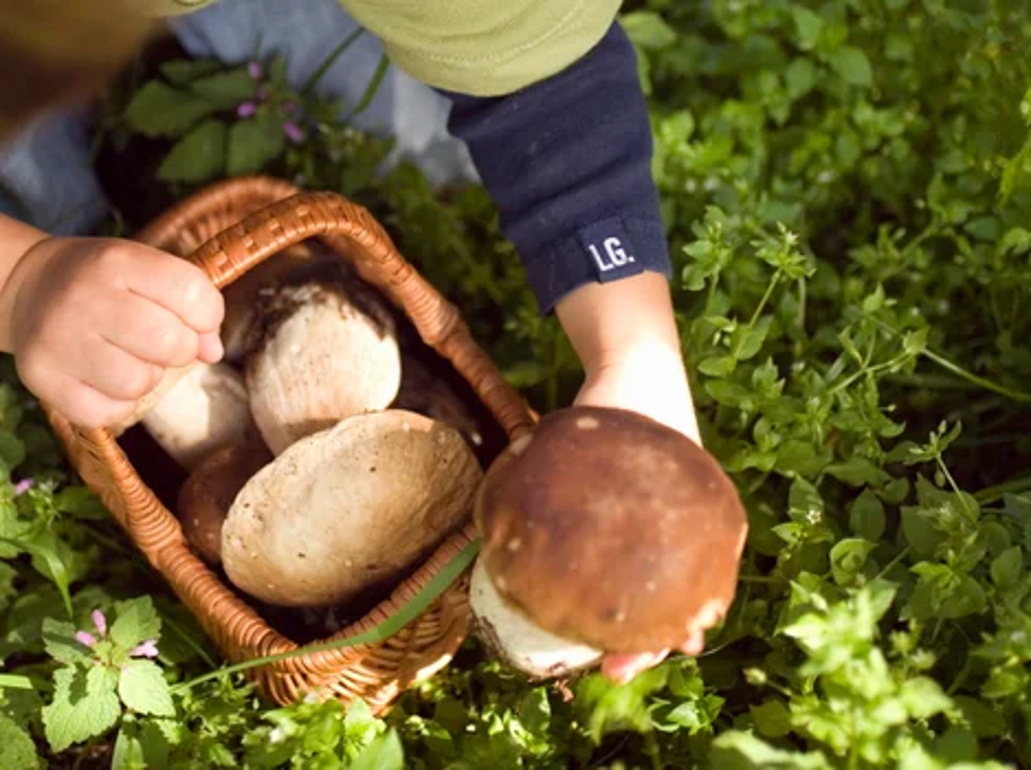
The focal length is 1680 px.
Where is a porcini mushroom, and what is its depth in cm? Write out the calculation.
Position in the image: (607, 535)
Endpoints: (484, 542), (746, 529)
Size in the image = √((746 - 484)² + (542 - 529)²) = 262 px
Actual size ≈ 8.8 cm
Distance from the camera = focal length × actual size / size in the image = 1680 × 8.8 / 262 = 56.4 cm
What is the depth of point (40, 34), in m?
0.801
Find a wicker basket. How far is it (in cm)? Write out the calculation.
Position in the image: (159, 531)
Endpoints: (269, 179), (322, 694)
Size in the image = √((322 - 269)² + (694 - 179)²) = 518 px
Actual size ≈ 20.7 cm
Distance from the camera = focal length × actual size / size in the image = 1680 × 20.7 / 518 = 67.1 cm
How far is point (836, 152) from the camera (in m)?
0.857
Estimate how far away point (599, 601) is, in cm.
56.2
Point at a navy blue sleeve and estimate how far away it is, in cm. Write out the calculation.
Position in the image: (572, 170)
Endpoints: (555, 75), (592, 280)
Size in the image = √((592 - 555)² + (280 - 75)²) = 208 px
Actual size ≈ 9.0 cm
Distance from the camera = focal length × actual size / size in the image = 1680 × 9.0 / 208 = 72.7 cm
